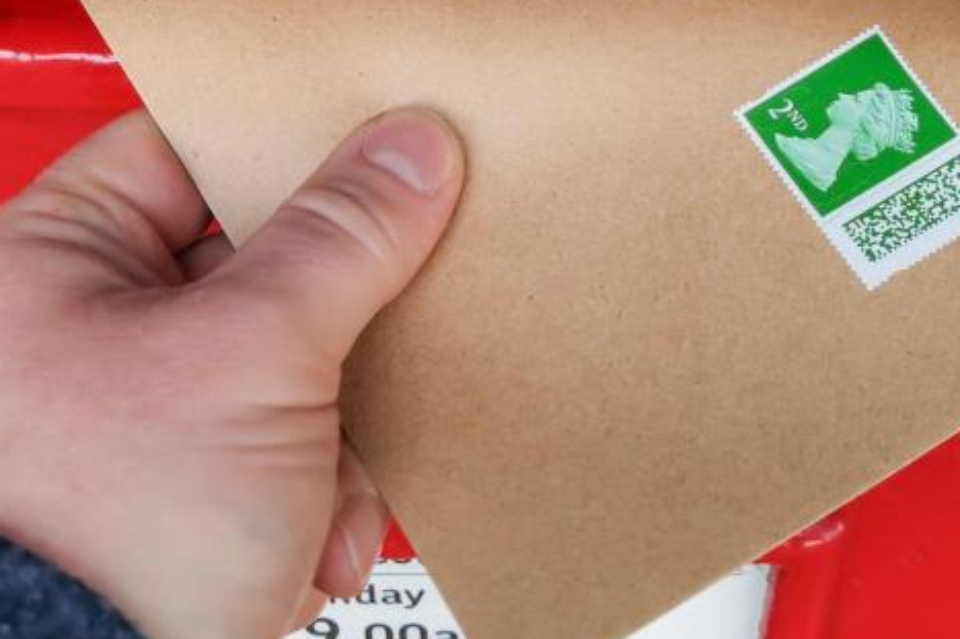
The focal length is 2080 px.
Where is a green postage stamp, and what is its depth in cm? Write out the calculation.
Location: (874, 159)
Edges: (790, 77), (956, 237)
Apparent size = √((956 - 790)² + (237 - 77)²) = 231 px
True size ≈ 4.1 cm
Depth = focal length · true size / apparent size = 2080 · 4.1 / 231 = 36.9 cm
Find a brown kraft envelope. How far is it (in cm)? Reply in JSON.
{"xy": [662, 249], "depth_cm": 36.9}
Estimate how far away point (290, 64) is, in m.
0.372
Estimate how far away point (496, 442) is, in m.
0.368
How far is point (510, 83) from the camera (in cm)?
37.2
